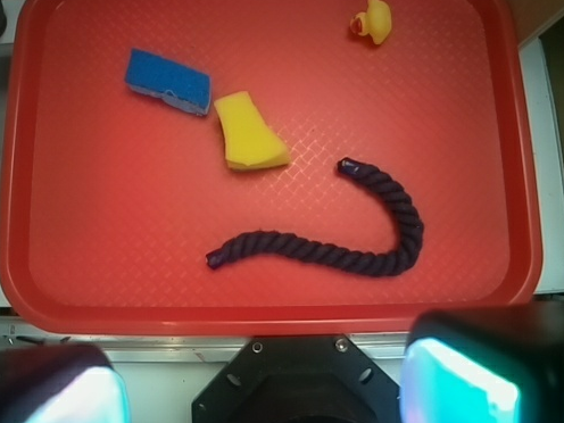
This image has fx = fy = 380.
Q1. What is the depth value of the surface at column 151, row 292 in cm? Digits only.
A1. 27.4

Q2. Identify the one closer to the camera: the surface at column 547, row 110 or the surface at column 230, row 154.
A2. surface at column 230, row 154

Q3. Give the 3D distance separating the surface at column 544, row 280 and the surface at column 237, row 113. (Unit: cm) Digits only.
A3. 27.7

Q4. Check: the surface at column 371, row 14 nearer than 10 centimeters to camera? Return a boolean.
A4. False

